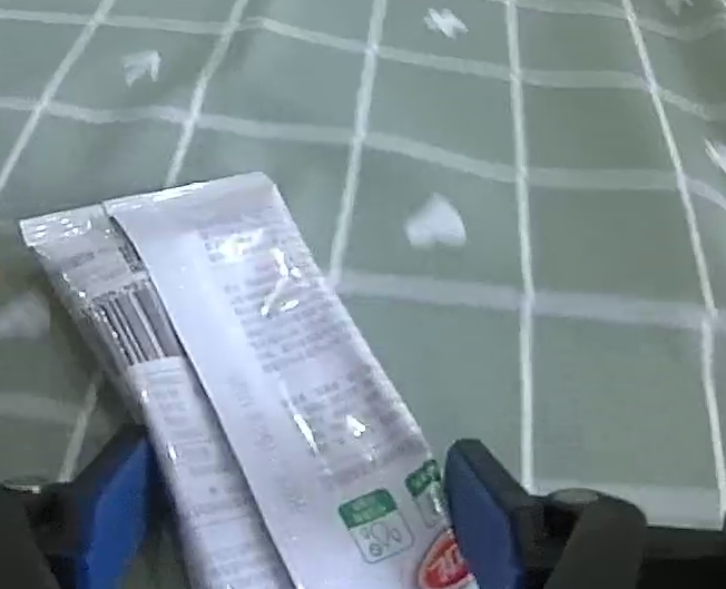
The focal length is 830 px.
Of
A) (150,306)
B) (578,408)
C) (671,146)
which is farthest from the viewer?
(671,146)

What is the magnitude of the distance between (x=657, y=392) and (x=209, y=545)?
111mm

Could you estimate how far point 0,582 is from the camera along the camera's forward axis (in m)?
0.072

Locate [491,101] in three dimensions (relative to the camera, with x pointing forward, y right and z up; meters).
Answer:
(0.252, 0.040, 0.059)

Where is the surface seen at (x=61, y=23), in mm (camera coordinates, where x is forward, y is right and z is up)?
(260, -102, 92)

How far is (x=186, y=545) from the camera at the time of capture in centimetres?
13.6

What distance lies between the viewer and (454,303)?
0.200m

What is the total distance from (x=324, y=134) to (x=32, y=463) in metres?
0.123

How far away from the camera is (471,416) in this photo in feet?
0.595

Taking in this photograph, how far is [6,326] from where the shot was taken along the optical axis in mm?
182

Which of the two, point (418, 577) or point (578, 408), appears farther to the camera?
point (578, 408)

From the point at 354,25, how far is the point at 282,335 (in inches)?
5.86

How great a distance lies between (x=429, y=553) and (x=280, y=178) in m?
0.115

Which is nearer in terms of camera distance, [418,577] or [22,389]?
[418,577]

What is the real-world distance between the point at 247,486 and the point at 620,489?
8.3 cm

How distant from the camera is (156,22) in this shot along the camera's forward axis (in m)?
0.264

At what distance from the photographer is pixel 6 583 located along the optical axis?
7.2 cm

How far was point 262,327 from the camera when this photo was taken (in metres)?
0.161

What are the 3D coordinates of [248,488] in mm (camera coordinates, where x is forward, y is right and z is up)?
(143, -20, -34)

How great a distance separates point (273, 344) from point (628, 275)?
102 millimetres

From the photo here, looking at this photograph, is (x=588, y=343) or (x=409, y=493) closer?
(x=409, y=493)

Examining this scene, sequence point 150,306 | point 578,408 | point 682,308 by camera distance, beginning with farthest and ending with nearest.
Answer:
point 682,308 > point 578,408 > point 150,306

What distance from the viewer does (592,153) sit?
9.49 inches
